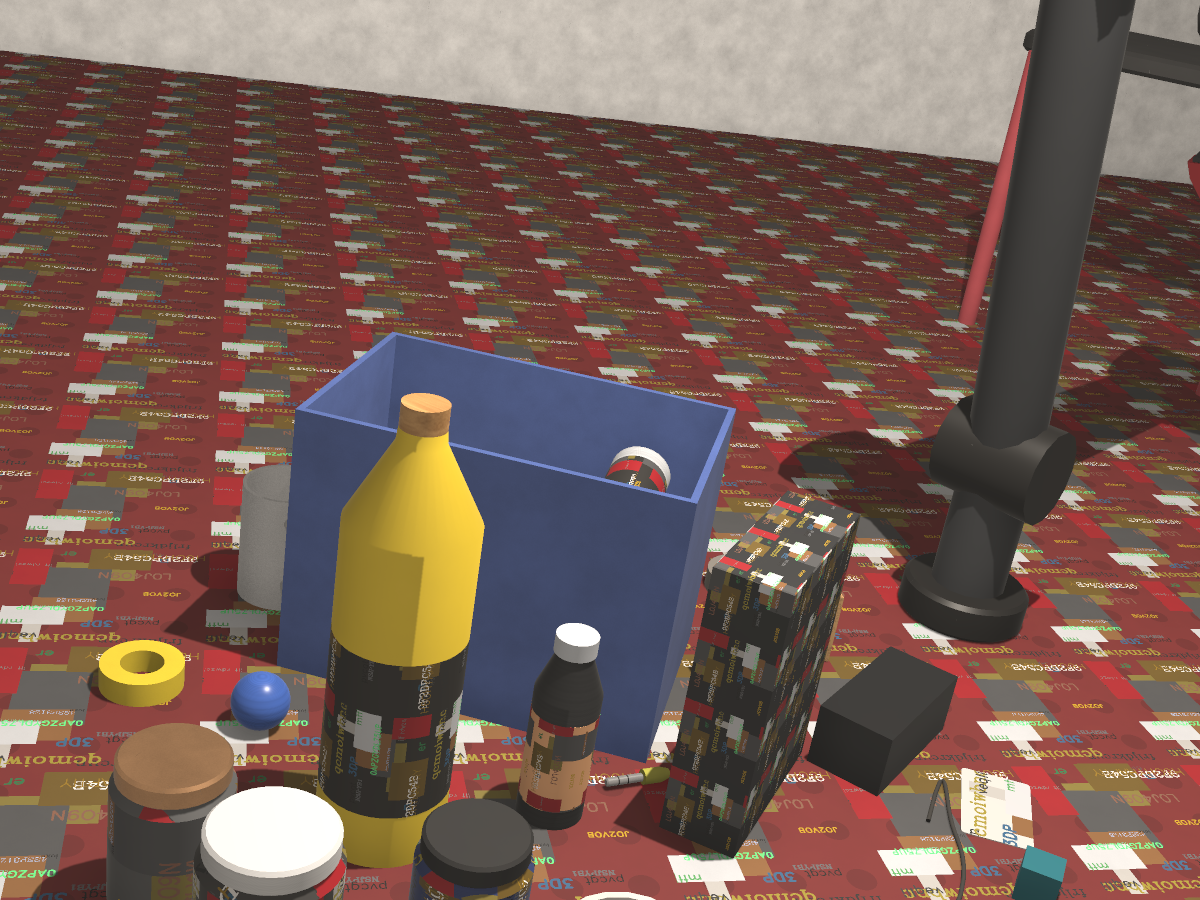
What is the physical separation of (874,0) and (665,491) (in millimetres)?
2684

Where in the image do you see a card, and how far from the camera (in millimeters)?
(996, 809), 1093 millimeters

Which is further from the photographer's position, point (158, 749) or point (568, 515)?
point (568, 515)

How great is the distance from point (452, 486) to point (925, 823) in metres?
0.468

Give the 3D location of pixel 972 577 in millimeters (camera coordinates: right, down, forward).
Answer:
(347, 119, 1331)

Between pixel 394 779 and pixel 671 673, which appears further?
pixel 671 673

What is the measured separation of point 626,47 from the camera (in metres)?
3.430

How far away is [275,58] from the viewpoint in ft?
10.724

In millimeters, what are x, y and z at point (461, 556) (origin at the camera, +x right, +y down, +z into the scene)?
(-83, 64, 856)

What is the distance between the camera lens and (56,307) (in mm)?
1764

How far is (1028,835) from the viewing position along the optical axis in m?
1.069

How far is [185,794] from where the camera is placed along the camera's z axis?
811 mm

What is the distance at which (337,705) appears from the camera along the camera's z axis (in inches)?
35.31

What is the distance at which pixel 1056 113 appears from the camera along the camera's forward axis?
1.116m

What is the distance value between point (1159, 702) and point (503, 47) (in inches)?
98.50

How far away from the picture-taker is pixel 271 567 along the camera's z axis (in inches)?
46.59

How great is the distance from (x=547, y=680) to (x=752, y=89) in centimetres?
281.6

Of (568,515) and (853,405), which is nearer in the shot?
(568,515)
